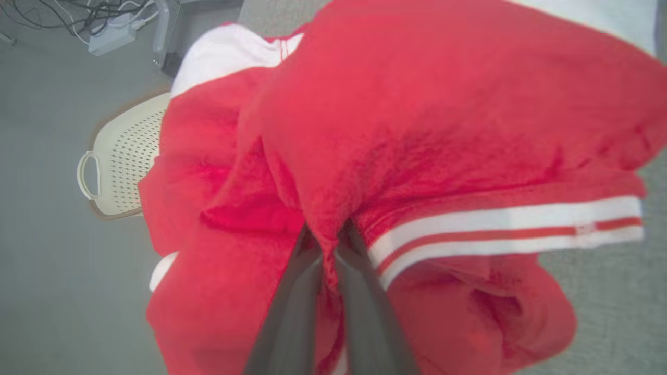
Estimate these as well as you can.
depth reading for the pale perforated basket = 23.3 inches.
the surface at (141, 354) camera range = 21.3 inches.
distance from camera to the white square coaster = Not visible.
